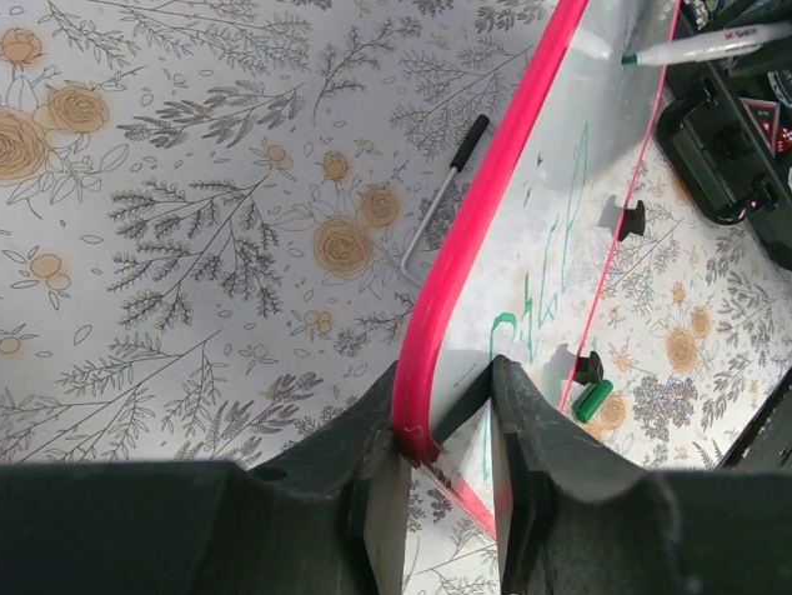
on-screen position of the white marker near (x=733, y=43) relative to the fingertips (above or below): above
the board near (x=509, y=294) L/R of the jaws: right
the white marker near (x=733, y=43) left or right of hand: right
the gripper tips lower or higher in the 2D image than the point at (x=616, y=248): lower
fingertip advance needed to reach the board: 0.009 metres
